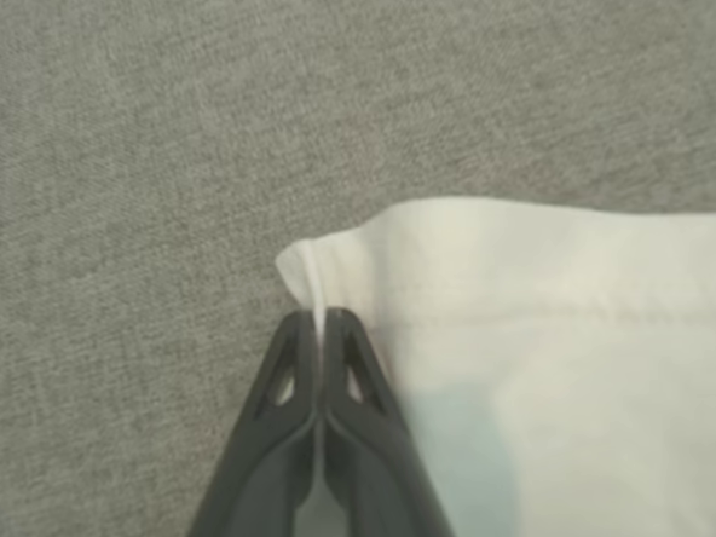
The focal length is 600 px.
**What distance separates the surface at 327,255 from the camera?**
~104mm

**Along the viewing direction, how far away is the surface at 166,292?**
~104mm

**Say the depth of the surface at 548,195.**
~106mm

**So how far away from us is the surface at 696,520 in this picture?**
~86mm

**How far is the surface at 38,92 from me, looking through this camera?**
~123mm

